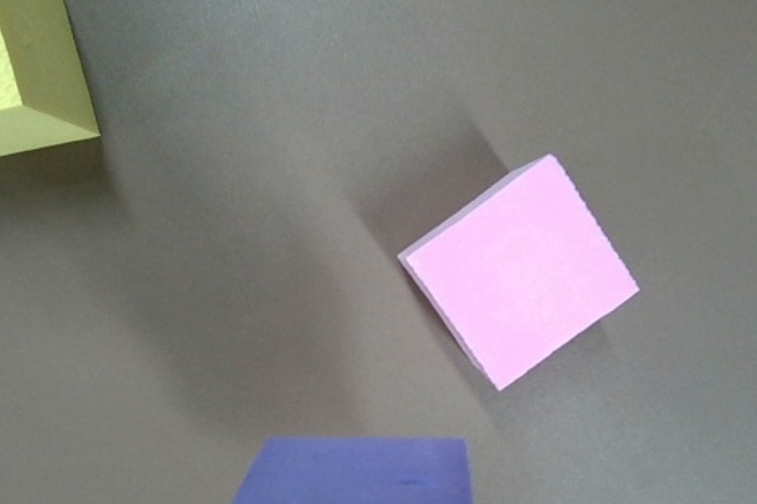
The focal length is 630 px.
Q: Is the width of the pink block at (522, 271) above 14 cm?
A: No.
